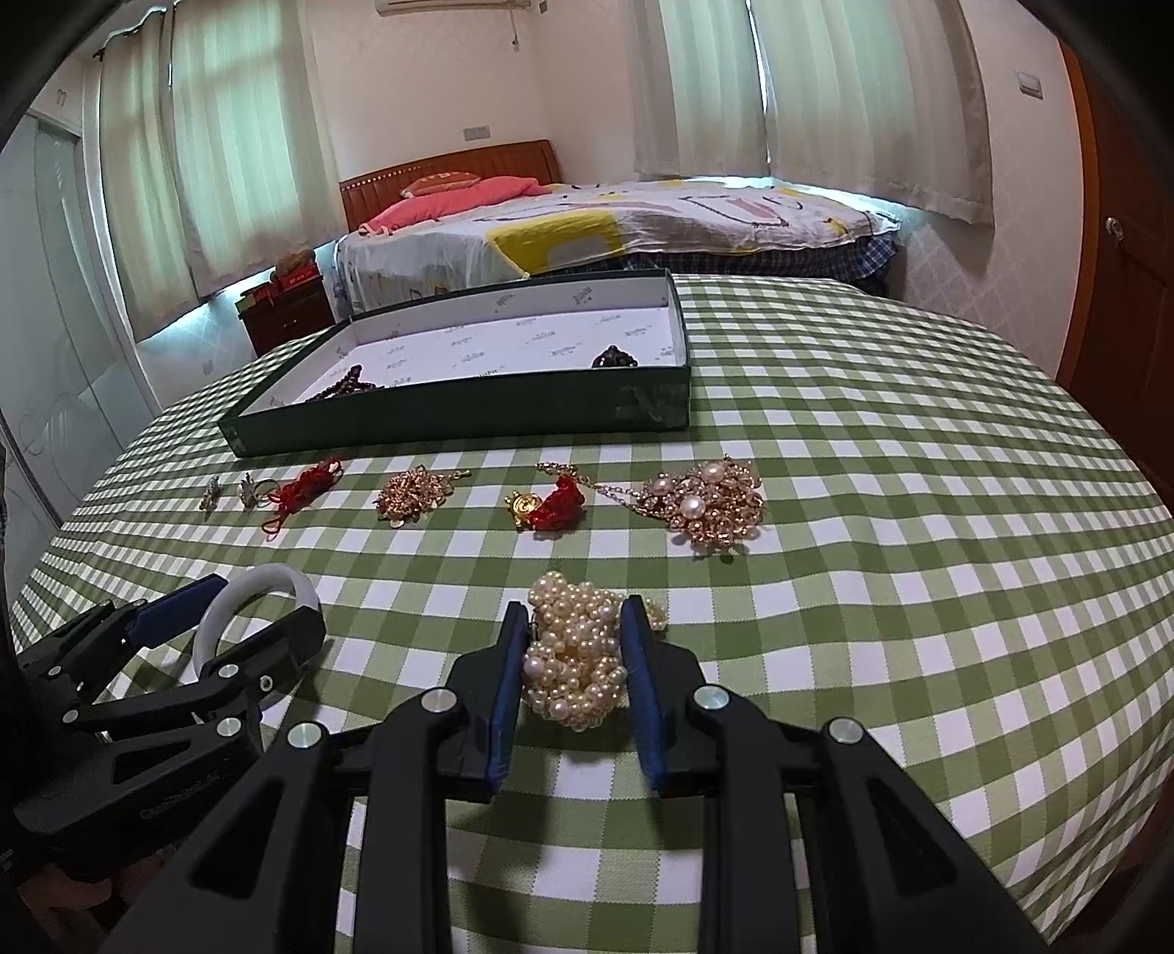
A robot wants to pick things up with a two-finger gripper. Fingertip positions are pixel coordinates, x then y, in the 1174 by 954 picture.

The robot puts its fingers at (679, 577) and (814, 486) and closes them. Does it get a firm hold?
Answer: No

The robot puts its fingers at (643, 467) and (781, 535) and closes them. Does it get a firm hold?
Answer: Yes

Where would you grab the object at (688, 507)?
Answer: [[639, 545], [765, 463]]

